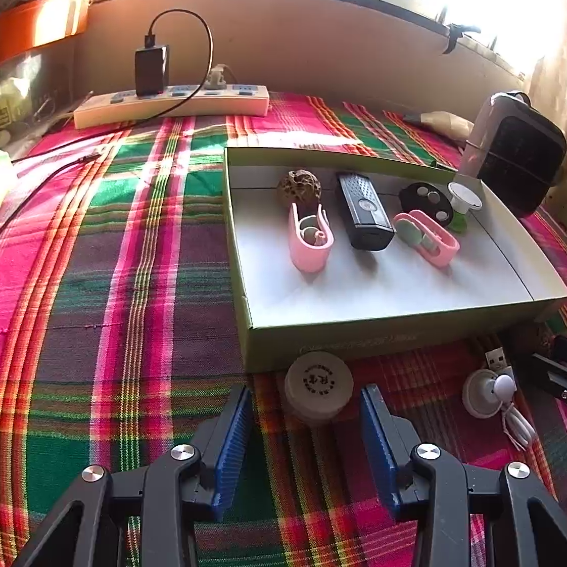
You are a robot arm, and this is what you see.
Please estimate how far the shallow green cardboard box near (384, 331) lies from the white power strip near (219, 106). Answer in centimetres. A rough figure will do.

34

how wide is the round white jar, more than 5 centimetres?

No

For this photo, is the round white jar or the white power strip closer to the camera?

round white jar

